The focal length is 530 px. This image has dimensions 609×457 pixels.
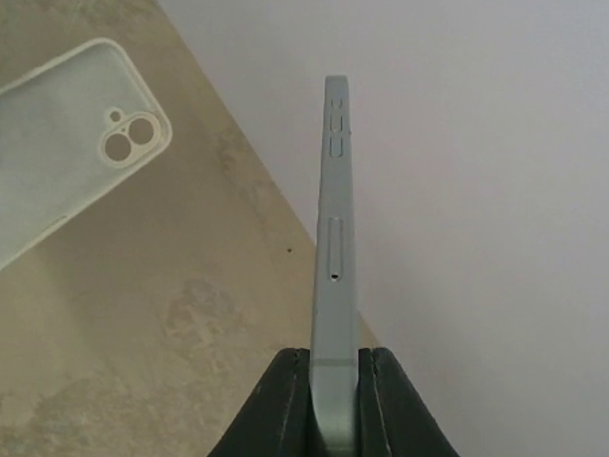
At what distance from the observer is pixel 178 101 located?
2.066 ft

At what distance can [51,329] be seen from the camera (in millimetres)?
423

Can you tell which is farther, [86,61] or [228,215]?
[228,215]

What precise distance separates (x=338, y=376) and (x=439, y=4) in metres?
0.451

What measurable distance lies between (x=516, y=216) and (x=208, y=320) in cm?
30.1

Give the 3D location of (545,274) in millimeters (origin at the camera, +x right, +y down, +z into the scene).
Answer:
(217, 41, 468)

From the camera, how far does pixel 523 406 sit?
523 millimetres

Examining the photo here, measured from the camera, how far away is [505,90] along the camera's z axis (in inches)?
17.43

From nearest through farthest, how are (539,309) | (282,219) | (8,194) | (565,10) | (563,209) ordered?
(8,194) → (565,10) → (563,209) → (539,309) → (282,219)

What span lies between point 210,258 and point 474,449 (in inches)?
13.83

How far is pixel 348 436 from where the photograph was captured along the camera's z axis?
7.6 centimetres

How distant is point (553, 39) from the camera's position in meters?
0.406

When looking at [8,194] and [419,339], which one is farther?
[419,339]

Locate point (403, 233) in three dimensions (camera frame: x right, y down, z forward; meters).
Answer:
(0.105, 0.005, 0.556)

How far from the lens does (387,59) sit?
0.508 meters

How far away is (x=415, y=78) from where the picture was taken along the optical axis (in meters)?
0.494

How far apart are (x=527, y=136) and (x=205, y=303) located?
331 millimetres

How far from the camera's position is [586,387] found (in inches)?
18.67

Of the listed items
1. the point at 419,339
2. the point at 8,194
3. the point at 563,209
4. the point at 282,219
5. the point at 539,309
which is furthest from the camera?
the point at 282,219

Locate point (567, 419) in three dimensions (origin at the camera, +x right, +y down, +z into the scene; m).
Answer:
(0.250, 0.181, 0.496)

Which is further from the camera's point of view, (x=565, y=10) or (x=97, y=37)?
(x=97, y=37)

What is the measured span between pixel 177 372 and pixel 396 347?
257mm

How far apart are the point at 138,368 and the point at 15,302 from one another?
0.352 feet
